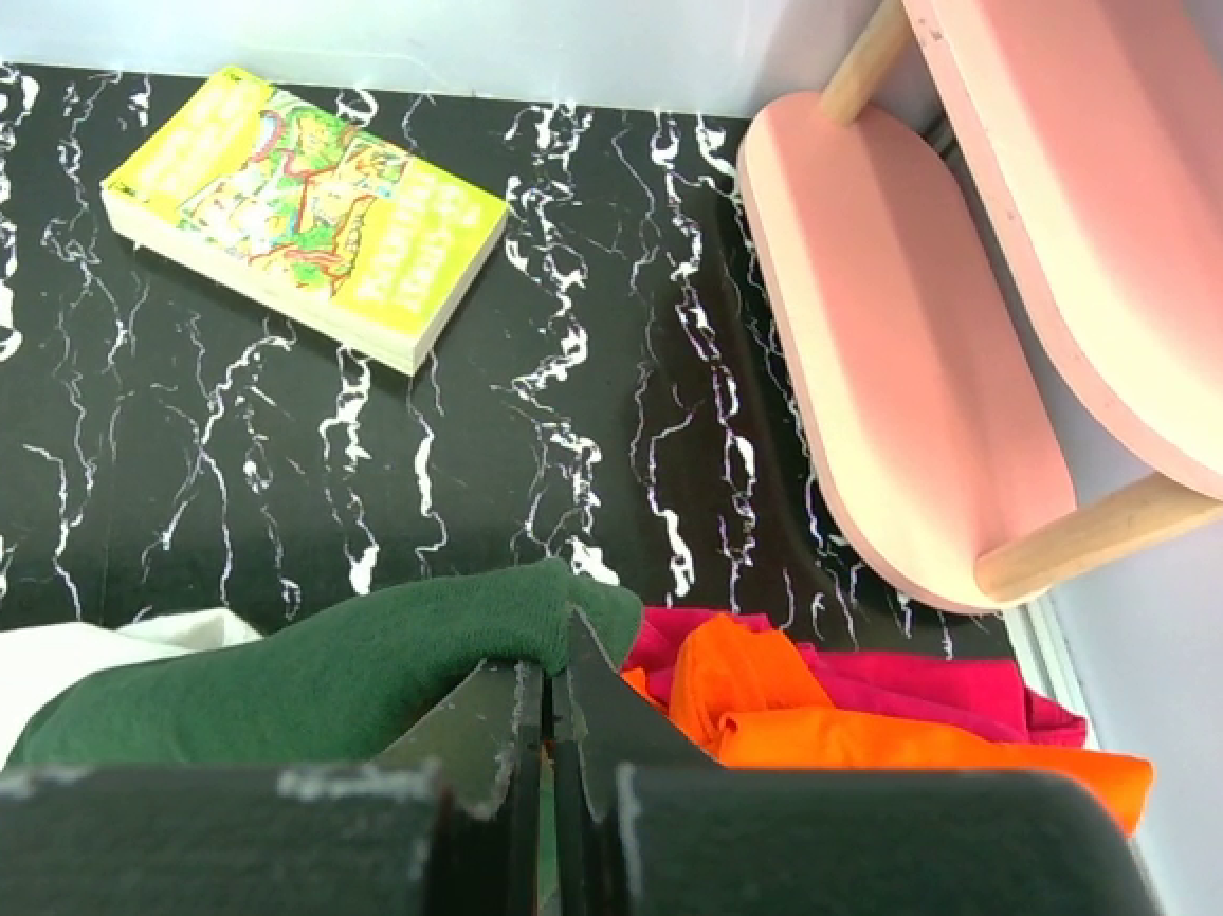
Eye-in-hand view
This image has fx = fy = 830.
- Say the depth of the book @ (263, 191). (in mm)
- 480 millimeters.
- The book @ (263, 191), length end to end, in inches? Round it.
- 8 inches.
